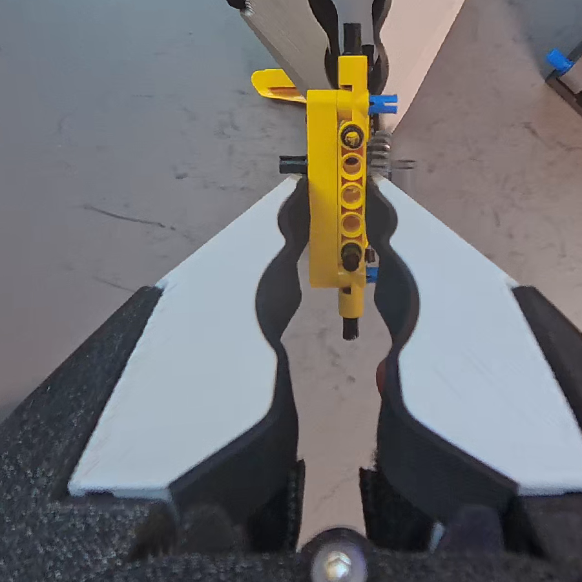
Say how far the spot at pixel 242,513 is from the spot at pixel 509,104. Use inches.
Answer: ~7.1 in.
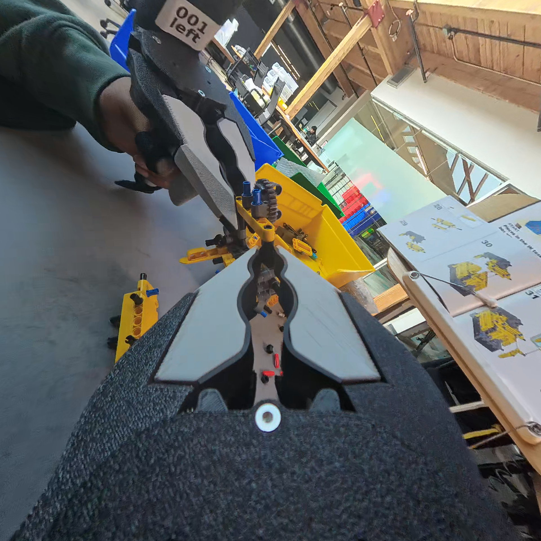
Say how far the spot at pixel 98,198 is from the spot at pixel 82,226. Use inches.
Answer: ~1.7 in.
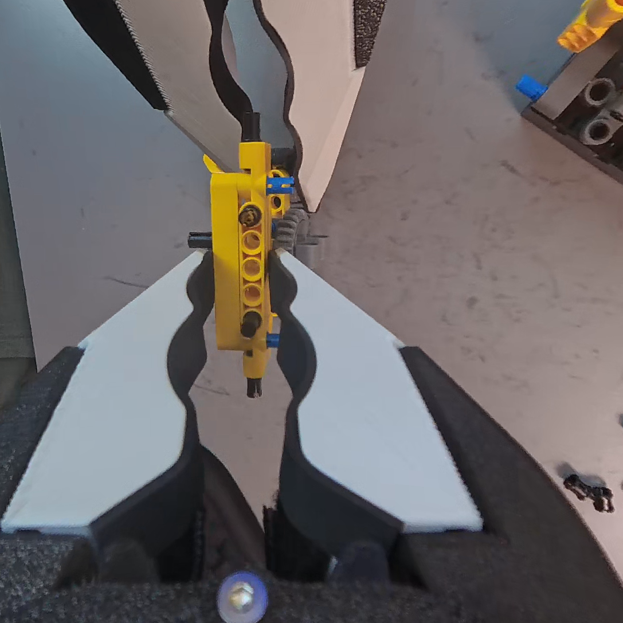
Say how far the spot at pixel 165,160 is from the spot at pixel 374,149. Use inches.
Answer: ~4.1 in.
